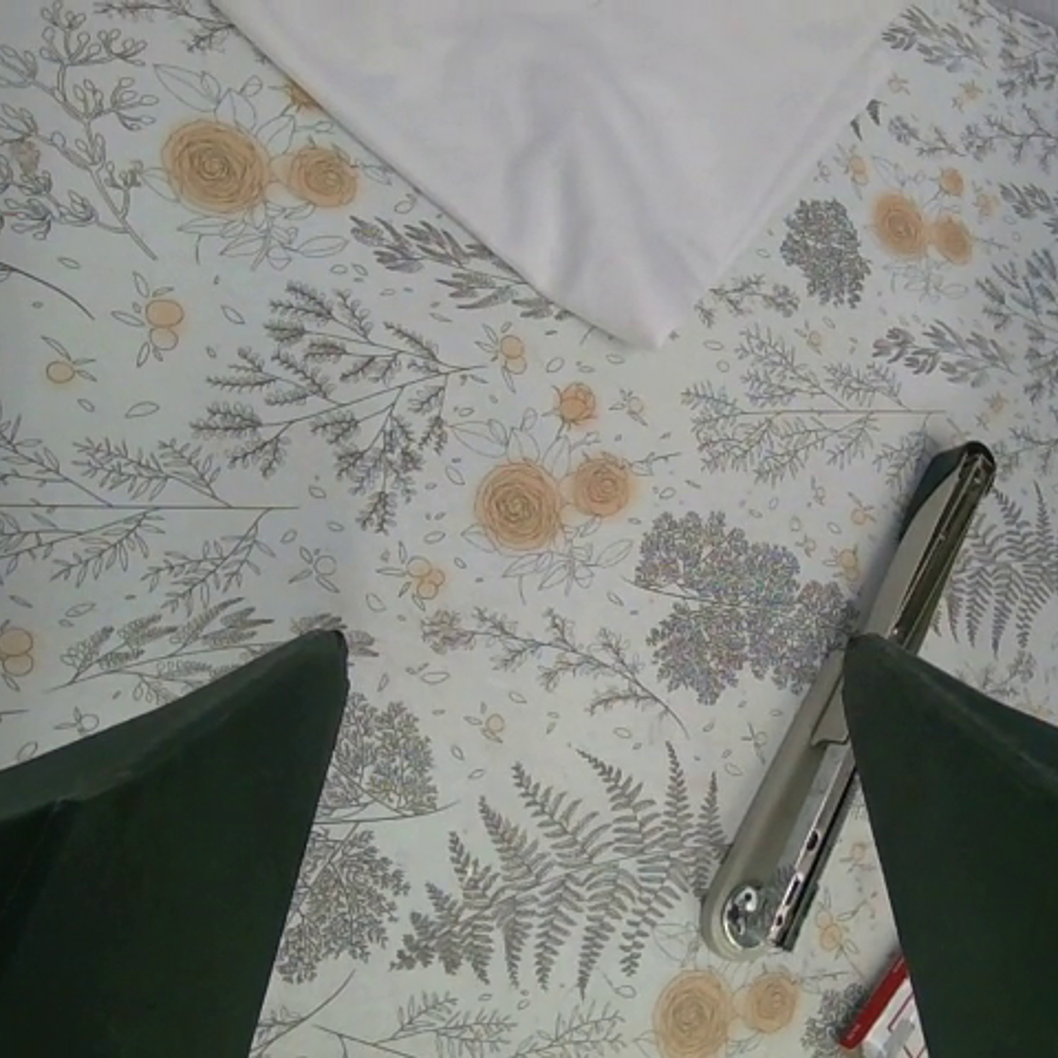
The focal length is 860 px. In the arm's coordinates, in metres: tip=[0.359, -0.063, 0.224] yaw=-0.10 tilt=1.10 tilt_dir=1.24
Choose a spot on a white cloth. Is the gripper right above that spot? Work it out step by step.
White cloth: at (618, 142)
Where the gripper would land: (377, 670)
Error right in the picture ≈ 0.093 m
Error up in the picture ≈ 0.244 m
Picture right, in the arm's axes = (cos(yaw), sin(yaw)) = (cos(-0.10), sin(-0.10)) = (0.995, -0.100)
Picture up, in the arm's axes = (-sin(yaw), cos(yaw)) = (0.100, 0.995)
Move = error right * picture right + error up * picture up = 0.093 * (0.995, -0.100) + 0.244 * (0.100, 0.995) = (0.117, 0.233) m
Goal = tip + move = (0.359, -0.063) + (0.117, 0.233) = (0.476, 0.170) m
Length of the move = sqrt(0.117^2 + 0.233^2) = 0.261 m
Lined up (within 0.02 m)? 0.261 >= 0.02, so no
